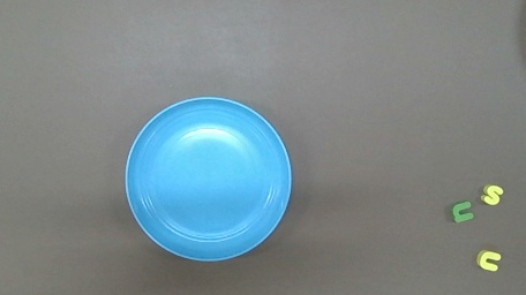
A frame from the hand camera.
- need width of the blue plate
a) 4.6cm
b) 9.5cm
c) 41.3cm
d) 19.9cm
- d)
